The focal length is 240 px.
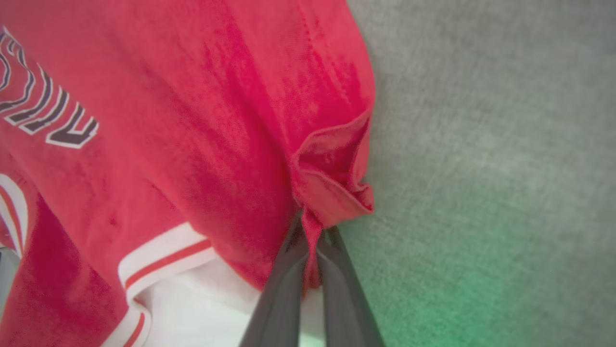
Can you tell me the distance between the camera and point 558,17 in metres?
0.077

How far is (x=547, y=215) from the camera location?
0.080m

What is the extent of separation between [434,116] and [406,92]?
1.3 centimetres

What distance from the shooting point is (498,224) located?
3.30 inches

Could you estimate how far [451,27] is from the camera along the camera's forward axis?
0.276 ft

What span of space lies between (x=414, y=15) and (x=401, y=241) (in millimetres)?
85

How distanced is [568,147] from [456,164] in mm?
38

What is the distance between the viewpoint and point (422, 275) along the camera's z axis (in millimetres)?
92

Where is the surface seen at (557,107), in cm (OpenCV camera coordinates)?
(8.7, -2.2, 7.8)

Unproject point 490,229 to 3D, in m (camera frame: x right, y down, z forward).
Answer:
(0.067, 0.021, 0.084)

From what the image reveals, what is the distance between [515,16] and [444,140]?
1.98 inches

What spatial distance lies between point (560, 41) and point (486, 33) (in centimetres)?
2.5

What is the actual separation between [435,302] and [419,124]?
7.0 cm

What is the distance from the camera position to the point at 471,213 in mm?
85

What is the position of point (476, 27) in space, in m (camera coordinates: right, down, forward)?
(0.061, -0.052, 0.082)

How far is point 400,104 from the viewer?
3.48 inches

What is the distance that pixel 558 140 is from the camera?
7.9cm

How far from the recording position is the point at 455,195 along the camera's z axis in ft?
0.283
